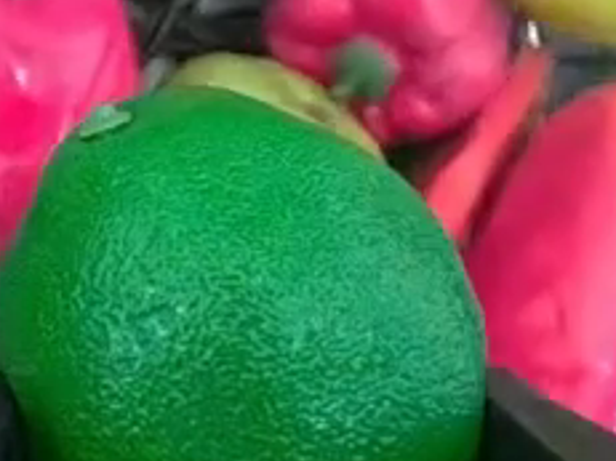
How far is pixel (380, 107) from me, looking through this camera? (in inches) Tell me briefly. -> The range from the camera to pixel (380, 107) is 10.6 inches.
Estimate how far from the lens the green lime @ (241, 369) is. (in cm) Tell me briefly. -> The range from the camera to the green lime @ (241, 369) is 9.6 centimetres.
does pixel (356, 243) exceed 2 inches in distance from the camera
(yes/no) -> Yes.
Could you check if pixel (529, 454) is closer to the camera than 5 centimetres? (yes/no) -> No.
